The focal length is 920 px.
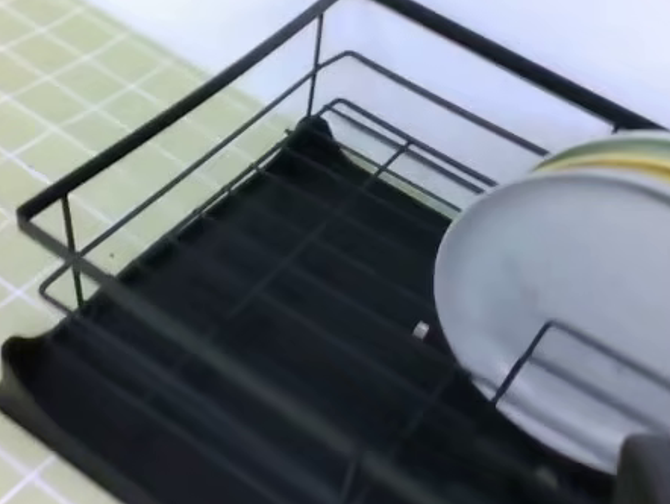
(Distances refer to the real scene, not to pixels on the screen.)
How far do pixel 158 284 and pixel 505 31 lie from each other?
0.828ft

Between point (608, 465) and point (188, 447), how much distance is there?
22.6cm

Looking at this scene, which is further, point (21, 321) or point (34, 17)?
point (34, 17)

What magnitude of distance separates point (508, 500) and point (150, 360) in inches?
8.09

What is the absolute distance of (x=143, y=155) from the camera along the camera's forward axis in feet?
2.00

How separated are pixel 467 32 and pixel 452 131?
9.5 centimetres

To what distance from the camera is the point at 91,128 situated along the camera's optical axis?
61.6 cm

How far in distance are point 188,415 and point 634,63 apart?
309 millimetres

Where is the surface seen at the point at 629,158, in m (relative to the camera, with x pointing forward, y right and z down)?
(0.450, 0.141, -0.045)

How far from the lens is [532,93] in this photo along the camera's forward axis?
577mm

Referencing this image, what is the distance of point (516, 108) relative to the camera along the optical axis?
0.59 meters

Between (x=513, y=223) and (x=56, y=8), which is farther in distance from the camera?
(x=56, y=8)

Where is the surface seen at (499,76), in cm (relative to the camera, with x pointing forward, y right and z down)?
(58.5, 10.3, -11.0)

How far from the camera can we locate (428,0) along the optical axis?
22.06 inches

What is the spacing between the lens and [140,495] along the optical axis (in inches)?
17.44

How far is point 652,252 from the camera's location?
0.46 meters

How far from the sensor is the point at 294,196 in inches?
24.07

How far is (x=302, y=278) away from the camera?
22.33 inches

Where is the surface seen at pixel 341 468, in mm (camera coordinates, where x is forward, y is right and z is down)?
(483, 4, 113)

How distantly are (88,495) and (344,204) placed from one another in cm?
25.8

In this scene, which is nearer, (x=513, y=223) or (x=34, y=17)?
(x=513, y=223)
